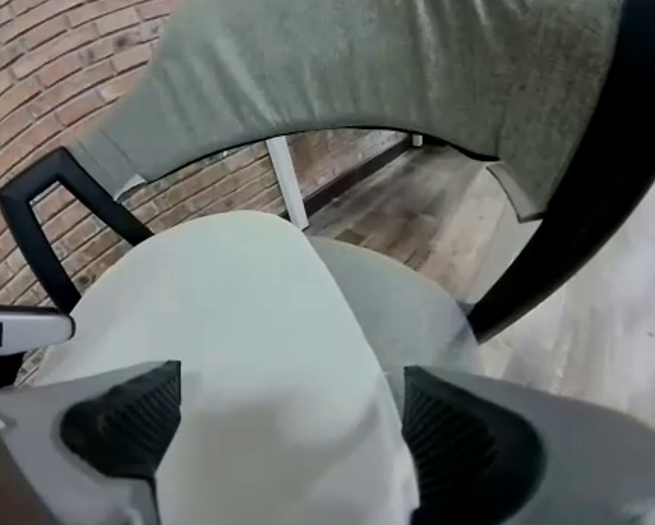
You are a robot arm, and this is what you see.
From the camera's point of view, is pixel (365, 273) more than 40 cm away?
Answer: No.
So how far away from us is pixel (414, 133) in this picture? Report lengths in cm.
Answer: 19.5 cm.
Estimate the true distance between pixel (322, 99) and pixel (277, 95). Report lengths in cm.
Answer: 5.9 cm.
Pixel (303, 159) is how far from the camera? Report lengths in cm.
Answer: 88.4 cm.
